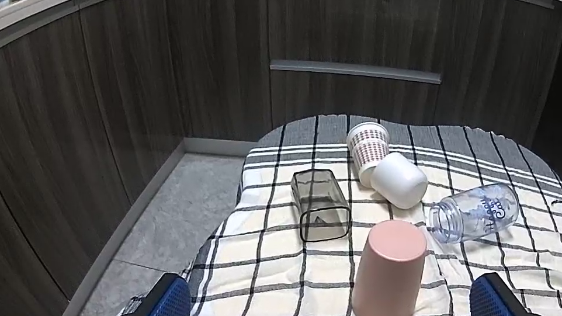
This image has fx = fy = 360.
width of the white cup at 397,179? 0.083 metres
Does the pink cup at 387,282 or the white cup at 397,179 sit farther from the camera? the white cup
